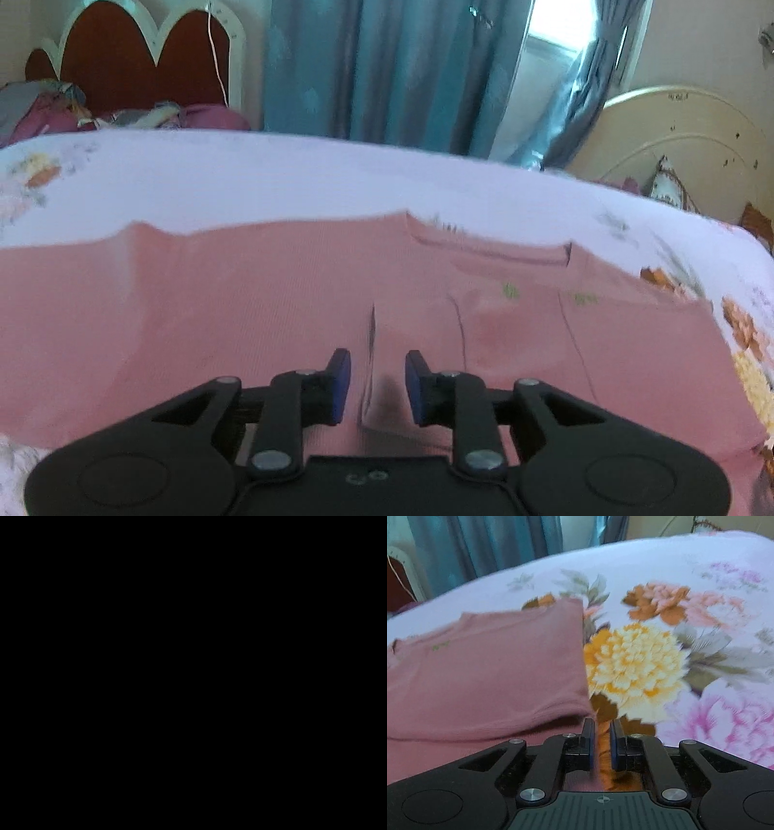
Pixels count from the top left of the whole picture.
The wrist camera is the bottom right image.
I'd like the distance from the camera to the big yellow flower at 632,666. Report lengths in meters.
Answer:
About 0.226 meters.
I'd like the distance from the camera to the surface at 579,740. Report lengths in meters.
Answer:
About 0.100 meters.
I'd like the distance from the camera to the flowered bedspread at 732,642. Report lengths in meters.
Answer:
About 0.220 meters.
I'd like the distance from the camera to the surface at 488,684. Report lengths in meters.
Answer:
About 0.234 meters.
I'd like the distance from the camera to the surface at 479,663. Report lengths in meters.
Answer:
About 0.262 meters.
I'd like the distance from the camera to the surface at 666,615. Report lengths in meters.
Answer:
About 0.275 meters.
